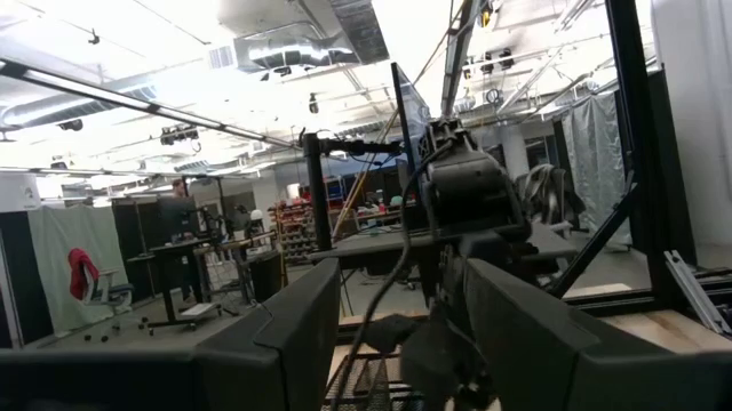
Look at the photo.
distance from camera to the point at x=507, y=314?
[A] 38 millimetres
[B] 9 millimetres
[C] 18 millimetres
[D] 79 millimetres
D
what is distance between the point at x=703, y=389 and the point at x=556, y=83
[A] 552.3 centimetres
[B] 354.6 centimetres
A
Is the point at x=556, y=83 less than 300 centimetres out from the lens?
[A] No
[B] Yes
A
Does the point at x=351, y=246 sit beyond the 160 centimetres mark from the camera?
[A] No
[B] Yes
A
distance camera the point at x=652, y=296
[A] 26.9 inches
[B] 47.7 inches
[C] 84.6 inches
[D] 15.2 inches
A
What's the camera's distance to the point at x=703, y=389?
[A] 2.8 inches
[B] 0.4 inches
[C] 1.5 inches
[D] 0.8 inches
C
